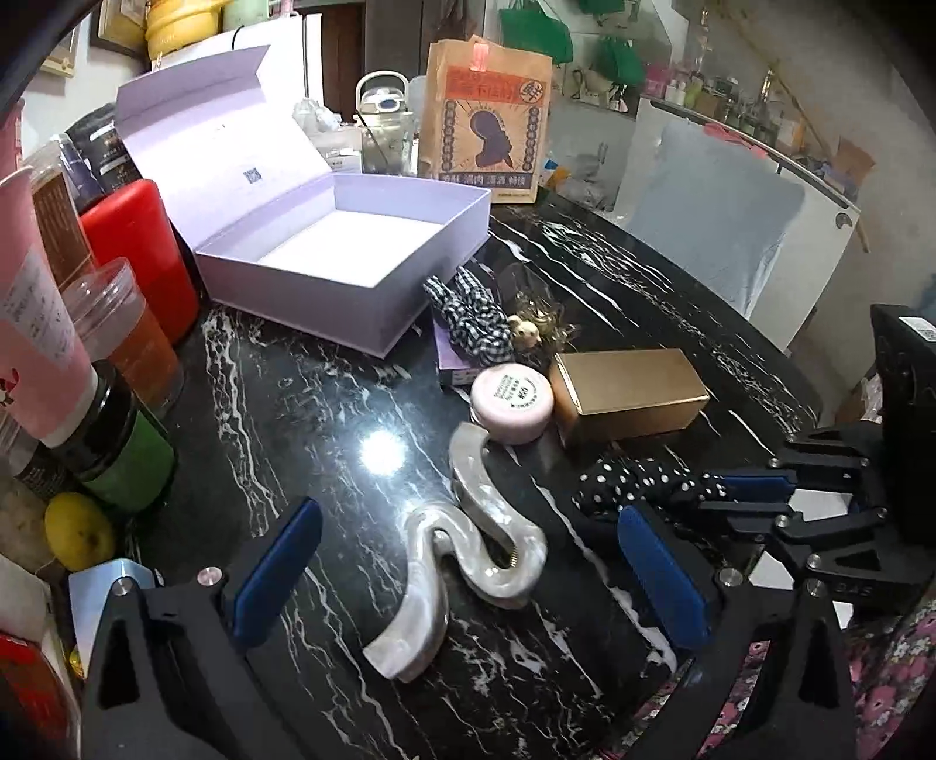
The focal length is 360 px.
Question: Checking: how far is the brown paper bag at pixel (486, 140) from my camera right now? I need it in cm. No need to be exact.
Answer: Roughly 37 centimeters.

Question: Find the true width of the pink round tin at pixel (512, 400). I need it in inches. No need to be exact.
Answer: Close to 2 inches.

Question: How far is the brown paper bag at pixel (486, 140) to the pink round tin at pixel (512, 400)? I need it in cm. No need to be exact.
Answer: Close to 37 centimeters.

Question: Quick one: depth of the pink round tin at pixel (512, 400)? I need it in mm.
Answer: About 203 millimeters.

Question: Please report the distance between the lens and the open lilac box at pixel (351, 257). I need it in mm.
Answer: Around 334 millimeters.

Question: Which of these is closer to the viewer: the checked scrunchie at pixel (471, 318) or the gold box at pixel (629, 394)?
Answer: The gold box is closest.

